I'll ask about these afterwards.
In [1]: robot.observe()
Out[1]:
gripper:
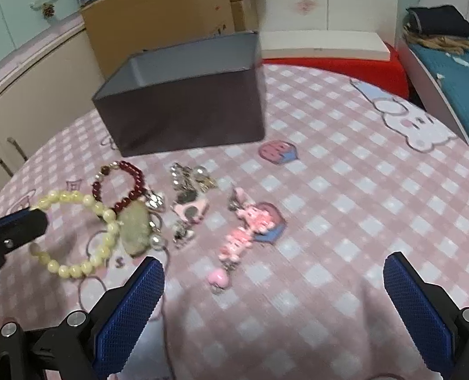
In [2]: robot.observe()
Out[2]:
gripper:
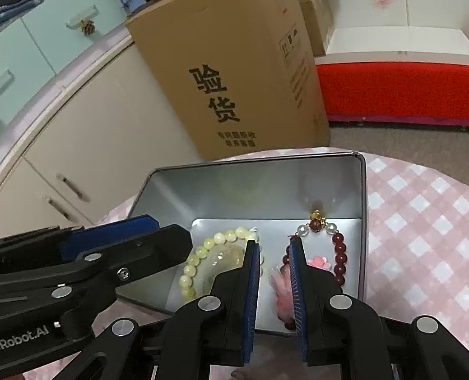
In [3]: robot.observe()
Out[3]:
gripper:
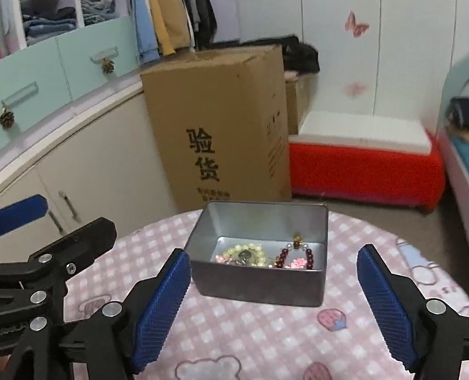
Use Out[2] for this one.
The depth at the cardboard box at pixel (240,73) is 74.6 centimeters.
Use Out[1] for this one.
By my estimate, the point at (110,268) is 18.0 centimeters from the camera.
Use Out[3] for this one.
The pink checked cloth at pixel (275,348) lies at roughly 24.4 centimeters from the camera.
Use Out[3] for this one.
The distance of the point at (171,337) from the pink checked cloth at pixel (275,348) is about 11.3 centimeters.
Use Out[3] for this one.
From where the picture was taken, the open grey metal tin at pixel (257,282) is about 26.6 centimeters away.
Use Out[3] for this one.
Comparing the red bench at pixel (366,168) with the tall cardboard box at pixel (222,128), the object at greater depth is the red bench.
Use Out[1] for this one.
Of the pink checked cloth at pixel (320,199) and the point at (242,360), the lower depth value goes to the point at (242,360).
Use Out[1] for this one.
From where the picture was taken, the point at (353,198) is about 17.8 centimeters away.
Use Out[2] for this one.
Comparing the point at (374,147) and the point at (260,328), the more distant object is the point at (374,147).
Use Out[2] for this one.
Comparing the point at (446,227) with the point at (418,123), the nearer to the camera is the point at (446,227).
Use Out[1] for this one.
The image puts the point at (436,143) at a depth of 19.3 centimeters.
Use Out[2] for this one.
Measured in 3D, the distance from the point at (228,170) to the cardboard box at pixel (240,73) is 65.4 centimeters.
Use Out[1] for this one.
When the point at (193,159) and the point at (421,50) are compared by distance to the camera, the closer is the point at (193,159).
